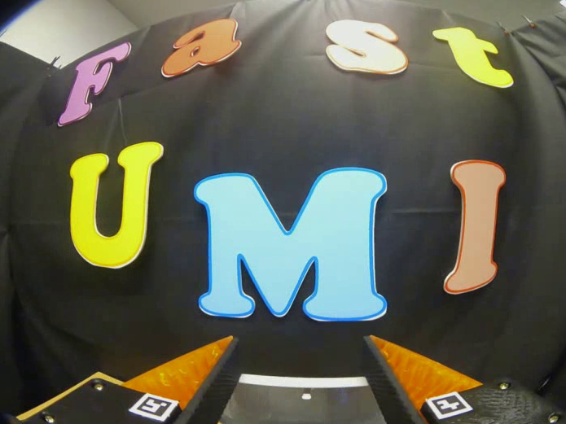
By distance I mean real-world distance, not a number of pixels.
[request] Between the spot at pixel (484,112) and the spot at pixel (497,143), how far is it?
[reply] ~0.083m
[request] Not the pixel distance, the real one: how far is the spot at pixel (369,68) from the spot at pixel (217,303)?
[reply] ~0.602m
[request] Camera distance of the spot at pixel (204,365)?
[reply] ~0.101m
[request] What is the direct line distance between the spot at pixel (133,306) and the spot at pixel (275,277)?
[reply] ~0.336m
